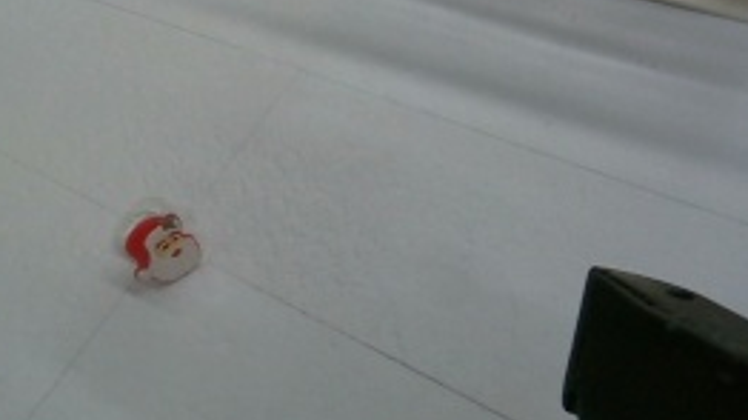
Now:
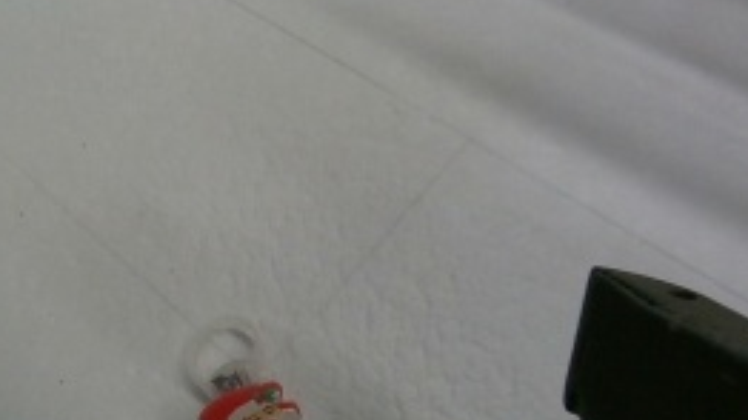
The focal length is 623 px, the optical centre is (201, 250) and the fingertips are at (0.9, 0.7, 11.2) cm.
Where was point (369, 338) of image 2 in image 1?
[244, 200]
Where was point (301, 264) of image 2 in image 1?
[191, 163]
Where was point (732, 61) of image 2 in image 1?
[467, 0]
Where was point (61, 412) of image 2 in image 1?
[28, 289]
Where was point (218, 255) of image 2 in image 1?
[132, 168]
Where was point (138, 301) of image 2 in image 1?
[76, 207]
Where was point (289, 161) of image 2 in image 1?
[176, 102]
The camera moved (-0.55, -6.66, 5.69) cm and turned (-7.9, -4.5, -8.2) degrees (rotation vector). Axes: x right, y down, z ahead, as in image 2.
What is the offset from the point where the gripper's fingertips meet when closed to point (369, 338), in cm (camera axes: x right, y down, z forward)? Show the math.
In image 1: (244, 200)
Lens distortion: small
Without the rotation = (244, 200) rotated by (7.9, 4.5, 8.2) degrees = (308, 122)
Shift in y = 122 − 338 = -216 px
Pixels from centre = 122 − 250 = -128 px
Depth = (focal length × move down − pixels from centre × move ahead) ÷ shift = (623 × (-6.66) − (-128) × 5.69) ÷ (-216) = (-4149.18 − (-728.32)) ÷ (-216) = -3420.86 ÷ (-216) = 15.8 cm
Right of the camera = (x − centre x) × depth ÷ focal length = (369 − 201) × 15.8 ÷ 623 = 4.3 cm
Down from the camera = (y − centre y) × depth ÷ focal length = (338 − 250) × 15.8 ÷ 623 = 2.2 cm
Offset = (right, down, depth) − fingertips = (4.3, 2.2, 15.8) − (0.9, 0.7, 11.2) = (3.4, 1.5, 4.6) cm
Between the fingers? no
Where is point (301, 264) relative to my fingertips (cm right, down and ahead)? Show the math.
In image 1: (191, 163)
Lens distortion: small
Without the rotation = (191, 163) rotated by (7.9, 4.5, 8.2) degrees = (260, 76)
Shift in y = 76 − 264 = -188 px
Pixels from centre = 76 − 250 = -174 px
Depth = (focal length × move down − pixels from centre × move ahead) ÷ shift = (623 × (-6.66) − (-174) × 5.69) ÷ (-188) = (-4149.18 − (-990.06)) ÷ (-188) = -3159.12 ÷ (-188) = 16.8 cm
Right of the camera = (x − centre x) × depth ÷ focal length = (301 − 201) × 16.8 ÷ 623 = 2.7 cm
Down from the camera = (y − centre y) × depth ÷ focal length = (264 − 250) × 16.8 ÷ 623 = 0.4 cm
Offset = (right, down, depth) − fingertips = (2.7, 0.4, 16.8) − (0.9, 0.7, 11.2) = (1.8, -0.3, 5.6) cm
Between the fingers? no
